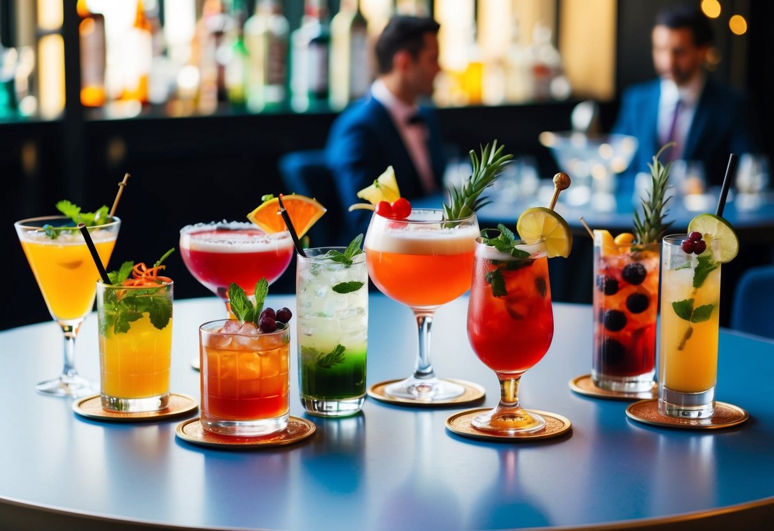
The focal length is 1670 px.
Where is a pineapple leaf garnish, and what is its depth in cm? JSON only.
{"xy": [654, 203], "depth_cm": 147.8}
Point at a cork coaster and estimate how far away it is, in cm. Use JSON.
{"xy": [674, 422], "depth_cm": 137.6}
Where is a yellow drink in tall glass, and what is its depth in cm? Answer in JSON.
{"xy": [688, 329], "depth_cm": 137.9}
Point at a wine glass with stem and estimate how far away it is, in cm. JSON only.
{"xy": [509, 327], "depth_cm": 133.1}
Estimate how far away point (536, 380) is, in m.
1.519
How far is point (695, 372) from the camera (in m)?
1.379
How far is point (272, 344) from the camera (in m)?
1.326
